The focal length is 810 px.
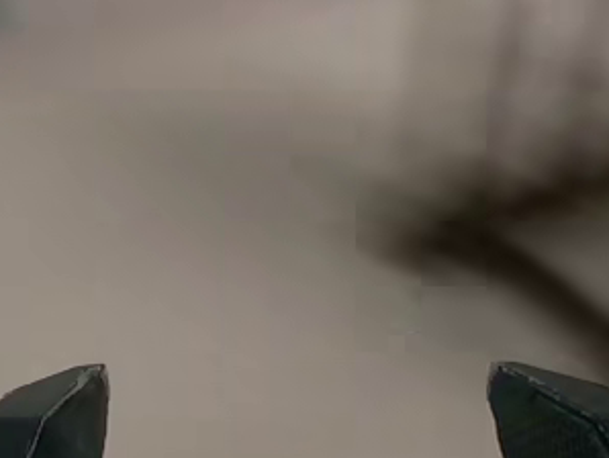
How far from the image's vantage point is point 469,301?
0.848 feet

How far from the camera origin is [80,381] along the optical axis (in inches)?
3.46

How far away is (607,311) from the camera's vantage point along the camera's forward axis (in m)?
0.261

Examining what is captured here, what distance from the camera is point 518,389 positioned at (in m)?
0.093

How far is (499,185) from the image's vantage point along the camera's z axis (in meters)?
0.309

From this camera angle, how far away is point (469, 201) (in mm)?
301

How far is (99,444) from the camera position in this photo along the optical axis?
92 mm

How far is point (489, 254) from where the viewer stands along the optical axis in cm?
27.8

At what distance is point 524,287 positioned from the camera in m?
0.263
